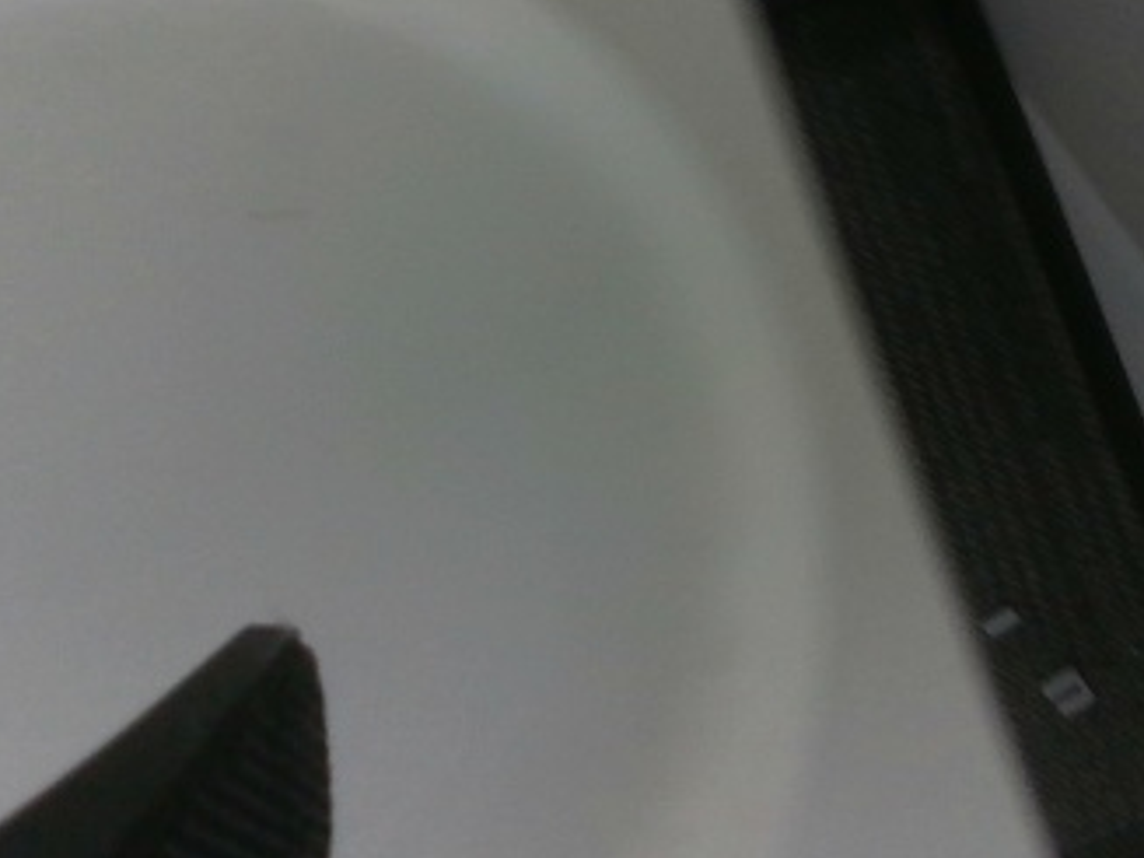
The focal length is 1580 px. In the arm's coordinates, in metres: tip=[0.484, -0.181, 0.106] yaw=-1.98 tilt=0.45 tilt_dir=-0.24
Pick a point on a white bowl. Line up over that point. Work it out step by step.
White bowl: pixel (138, 390)
Going straight down, the gripper lands at: (761, 633)
Offset right in the image ≈ -0.085 m
Offset up in the image ≈ 0.033 m
Image right, in the arm's axes = (cos(yaw), sin(yaw)) = (cos(-1.98), sin(-1.98)) = (-0.398, -0.917)
Image up, in the arm's axes = (-sin(yaw), cos(yaw)) = (0.917, -0.398)
Move = offset right · image right + offset up · image up = -0.085 · (-0.398, -0.917) + 0.033 · (0.917, -0.398) = (0.064, 0.065) m
Goal = tip + move = (0.484, -0.181) + (0.064, 0.065) = (0.548, -0.116) m
Length of the move = √(0.064² + 0.065²) = 0.091 m
Lined up before moving (within 0.02 m)? 0.091 ≥ 0.02, so no
